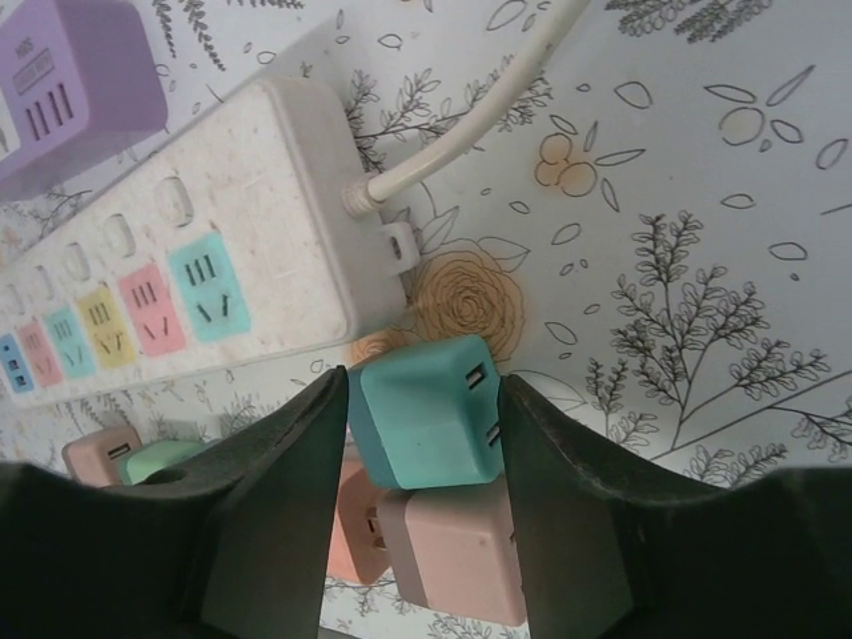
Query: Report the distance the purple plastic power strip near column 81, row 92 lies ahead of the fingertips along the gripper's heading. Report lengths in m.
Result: ~0.099 metres
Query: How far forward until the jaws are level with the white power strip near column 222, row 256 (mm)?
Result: ~43 millimetres
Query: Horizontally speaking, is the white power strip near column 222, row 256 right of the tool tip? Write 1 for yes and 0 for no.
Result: 0
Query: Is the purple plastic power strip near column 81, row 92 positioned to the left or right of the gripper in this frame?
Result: left
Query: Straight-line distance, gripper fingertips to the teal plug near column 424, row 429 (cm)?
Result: ~1.3 centimetres
